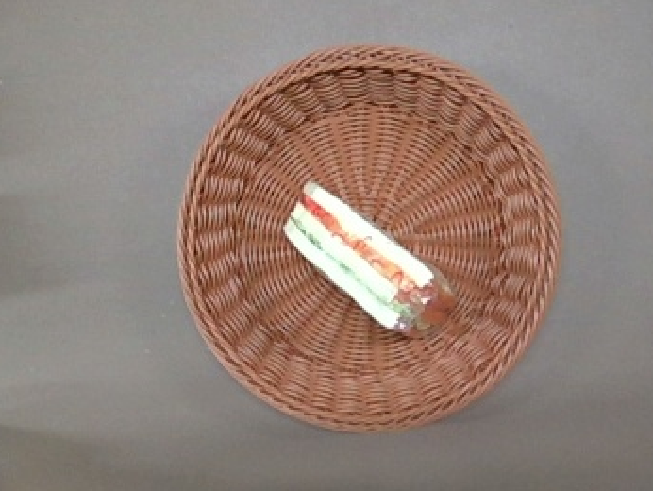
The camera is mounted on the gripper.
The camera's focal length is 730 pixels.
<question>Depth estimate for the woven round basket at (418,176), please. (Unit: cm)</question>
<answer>59.5 centimetres.</answer>
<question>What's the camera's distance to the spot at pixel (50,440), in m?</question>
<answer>0.638 metres.</answer>
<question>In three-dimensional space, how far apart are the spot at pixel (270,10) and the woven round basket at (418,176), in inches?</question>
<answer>7.1 inches.</answer>
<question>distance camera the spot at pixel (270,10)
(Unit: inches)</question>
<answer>24.2 inches.</answer>
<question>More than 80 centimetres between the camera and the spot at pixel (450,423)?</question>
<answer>No.</answer>
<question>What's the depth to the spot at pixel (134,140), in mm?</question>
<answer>626 millimetres.</answer>
